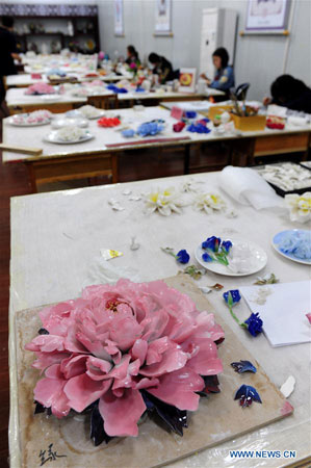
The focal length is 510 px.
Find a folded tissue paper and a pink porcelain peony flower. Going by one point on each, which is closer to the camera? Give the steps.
Folded tissue paper: at (249, 188), depth ≈ 148.0 cm
Pink porcelain peony flower: at (124, 353), depth ≈ 100.9 cm
Comparison: 100.9 < 148.0
Answer: pink porcelain peony flower
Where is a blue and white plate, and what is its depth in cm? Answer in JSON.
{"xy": [237, 259], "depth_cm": 125.0}
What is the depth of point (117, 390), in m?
0.988
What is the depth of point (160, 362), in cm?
99.9
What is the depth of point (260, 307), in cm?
117.2
